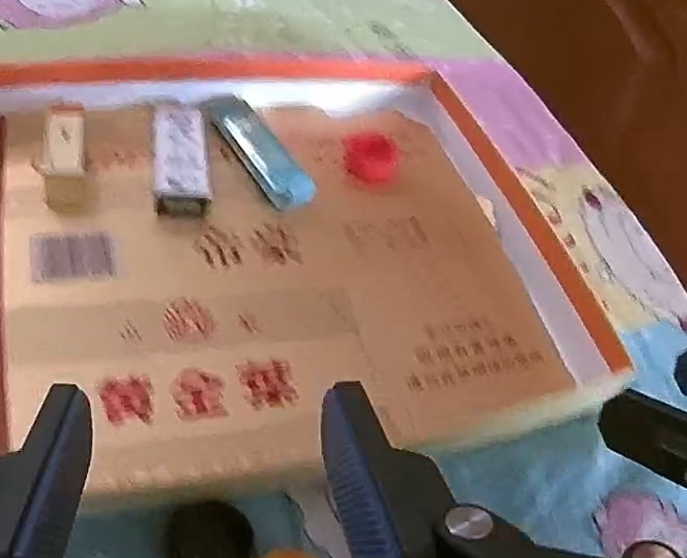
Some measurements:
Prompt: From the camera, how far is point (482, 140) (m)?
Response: 0.362 m

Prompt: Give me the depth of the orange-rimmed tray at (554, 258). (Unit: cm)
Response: 31.8 cm

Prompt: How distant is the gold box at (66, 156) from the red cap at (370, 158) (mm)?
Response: 160 mm

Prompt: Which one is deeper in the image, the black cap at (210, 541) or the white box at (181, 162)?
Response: the white box

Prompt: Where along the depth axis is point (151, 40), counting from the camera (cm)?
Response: 39.5 cm

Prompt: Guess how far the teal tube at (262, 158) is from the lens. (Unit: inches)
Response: 12.4 in

